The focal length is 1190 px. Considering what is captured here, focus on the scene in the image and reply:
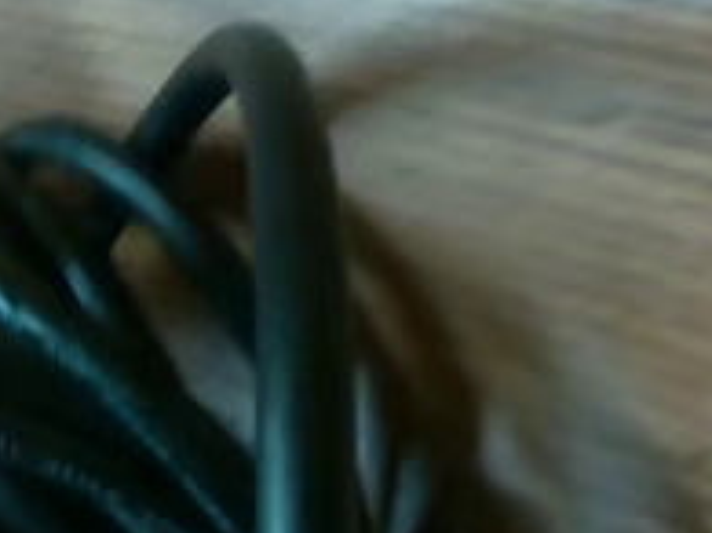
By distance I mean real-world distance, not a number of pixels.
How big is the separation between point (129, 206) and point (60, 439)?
0.095ft

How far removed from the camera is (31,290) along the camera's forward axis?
112 millimetres

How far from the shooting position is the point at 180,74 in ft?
0.402

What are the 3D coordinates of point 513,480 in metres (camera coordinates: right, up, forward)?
(0.016, -0.022, 0.125)

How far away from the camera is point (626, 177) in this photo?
10.8cm

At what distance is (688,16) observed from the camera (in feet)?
0.328

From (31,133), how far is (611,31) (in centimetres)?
6.8

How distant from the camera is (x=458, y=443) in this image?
12.8cm

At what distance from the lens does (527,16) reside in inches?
4.26

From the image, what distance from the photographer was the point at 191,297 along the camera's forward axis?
0.142 meters

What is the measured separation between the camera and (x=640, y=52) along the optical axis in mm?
104

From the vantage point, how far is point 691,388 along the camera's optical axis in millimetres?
110

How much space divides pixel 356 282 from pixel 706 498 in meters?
0.042

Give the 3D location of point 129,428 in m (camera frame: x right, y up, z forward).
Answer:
(-0.021, -0.015, 0.109)

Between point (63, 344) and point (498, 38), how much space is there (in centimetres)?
5.0

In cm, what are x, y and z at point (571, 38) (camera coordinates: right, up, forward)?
(1.9, 2.1, 10.7)

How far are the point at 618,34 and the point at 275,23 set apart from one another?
1.50 inches

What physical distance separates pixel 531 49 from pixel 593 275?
0.022m
